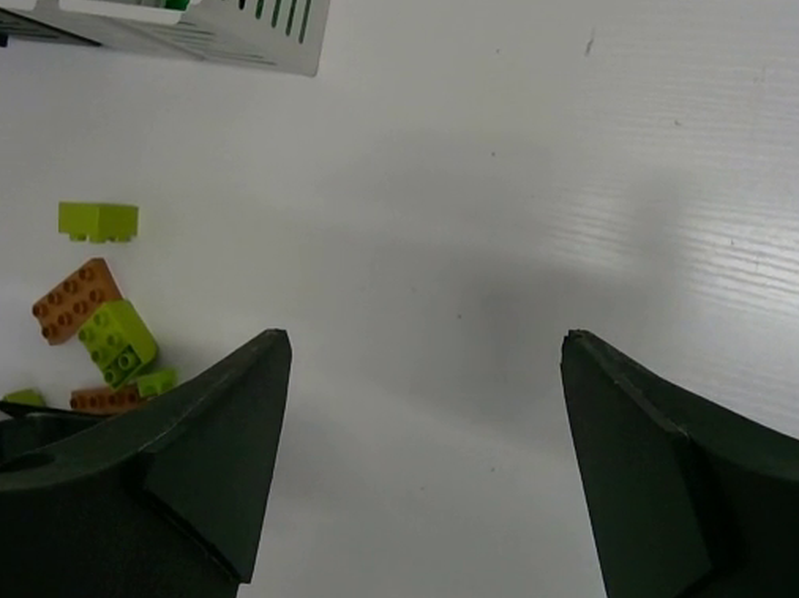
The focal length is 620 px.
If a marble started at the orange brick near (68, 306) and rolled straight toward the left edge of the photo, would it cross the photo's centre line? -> no
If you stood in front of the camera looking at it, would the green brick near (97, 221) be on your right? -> yes
